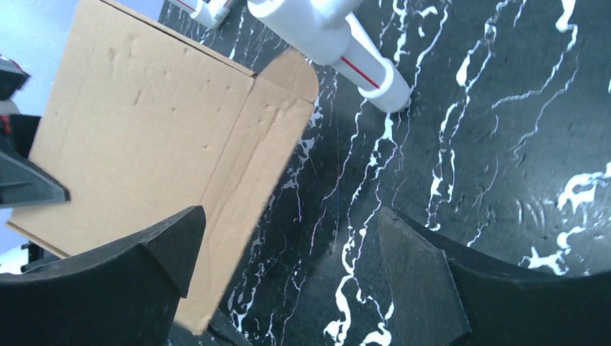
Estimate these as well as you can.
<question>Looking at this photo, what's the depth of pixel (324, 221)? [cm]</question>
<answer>32.9</answer>
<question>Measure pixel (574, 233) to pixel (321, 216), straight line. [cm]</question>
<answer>20.6</answer>
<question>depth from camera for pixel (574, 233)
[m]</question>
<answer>0.201</answer>
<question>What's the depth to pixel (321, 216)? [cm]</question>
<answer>33.3</answer>
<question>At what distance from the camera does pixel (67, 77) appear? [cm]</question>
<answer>27.0</answer>
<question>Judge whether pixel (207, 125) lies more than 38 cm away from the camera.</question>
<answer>no</answer>
